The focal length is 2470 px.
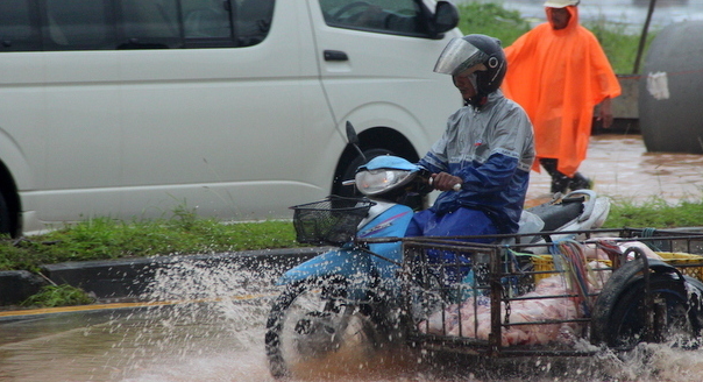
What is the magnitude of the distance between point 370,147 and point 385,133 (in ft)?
0.62

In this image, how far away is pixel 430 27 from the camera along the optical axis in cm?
1852

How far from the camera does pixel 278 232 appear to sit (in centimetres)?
1657

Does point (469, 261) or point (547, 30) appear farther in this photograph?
point (547, 30)

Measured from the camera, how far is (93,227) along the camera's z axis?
15898 mm

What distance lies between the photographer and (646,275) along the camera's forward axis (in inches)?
399

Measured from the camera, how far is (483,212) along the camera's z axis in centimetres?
1068

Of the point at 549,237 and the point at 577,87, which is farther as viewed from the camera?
the point at 577,87

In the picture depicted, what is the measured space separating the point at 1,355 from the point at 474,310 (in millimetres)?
3041

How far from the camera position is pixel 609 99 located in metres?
20.0

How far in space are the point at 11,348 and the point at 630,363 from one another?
3.45m

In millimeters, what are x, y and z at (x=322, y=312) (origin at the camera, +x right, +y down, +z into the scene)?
(-121, 516, 10482)

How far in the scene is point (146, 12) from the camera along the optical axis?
16737 mm

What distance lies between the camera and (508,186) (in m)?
10.7

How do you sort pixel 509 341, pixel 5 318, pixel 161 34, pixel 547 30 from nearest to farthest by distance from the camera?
pixel 509 341
pixel 5 318
pixel 161 34
pixel 547 30

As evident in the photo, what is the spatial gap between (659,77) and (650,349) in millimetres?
16280

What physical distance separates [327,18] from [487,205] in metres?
7.33

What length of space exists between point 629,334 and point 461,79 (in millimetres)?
1469

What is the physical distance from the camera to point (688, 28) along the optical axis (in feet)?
88.5

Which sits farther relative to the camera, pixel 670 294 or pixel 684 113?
pixel 684 113

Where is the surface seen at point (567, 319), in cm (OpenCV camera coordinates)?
(89, 53, 1016)

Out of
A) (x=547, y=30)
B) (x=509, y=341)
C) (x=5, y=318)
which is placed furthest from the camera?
(x=547, y=30)

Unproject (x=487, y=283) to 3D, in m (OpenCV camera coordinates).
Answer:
(0.55, 0.37, 9.97)
